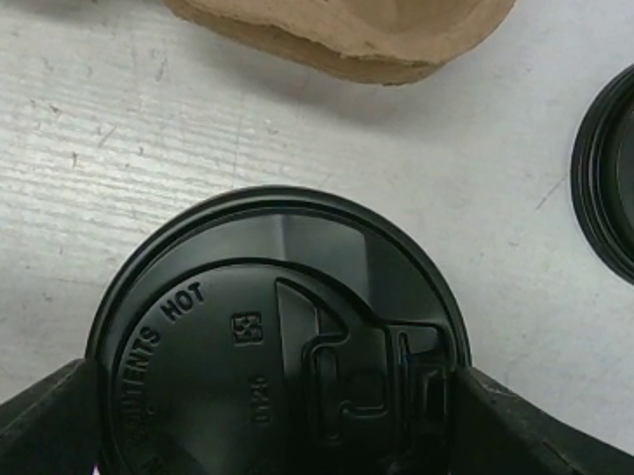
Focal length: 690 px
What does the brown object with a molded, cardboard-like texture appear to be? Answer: A molded pulp cup carrier
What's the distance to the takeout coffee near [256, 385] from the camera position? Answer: approx. 14.1 cm
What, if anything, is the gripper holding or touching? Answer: The gripper's fingers are positioned around a takeout cup with a black plastic lid.
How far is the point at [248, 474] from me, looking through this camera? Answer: approx. 14.1 cm
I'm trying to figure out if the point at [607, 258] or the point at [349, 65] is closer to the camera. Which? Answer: the point at [349, 65]
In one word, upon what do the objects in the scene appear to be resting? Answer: Table
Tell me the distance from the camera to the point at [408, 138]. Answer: approx. 24.9 cm
